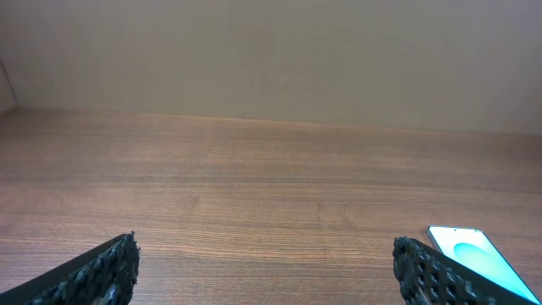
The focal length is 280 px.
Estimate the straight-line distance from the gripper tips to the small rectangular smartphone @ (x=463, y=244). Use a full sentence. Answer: The straight-line distance between the gripper tips and the small rectangular smartphone @ (x=463, y=244) is 33.5 centimetres.
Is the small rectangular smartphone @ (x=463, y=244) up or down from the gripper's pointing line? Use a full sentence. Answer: For pointing at the small rectangular smartphone @ (x=463, y=244), the required vertical shift in the gripper frame is down.
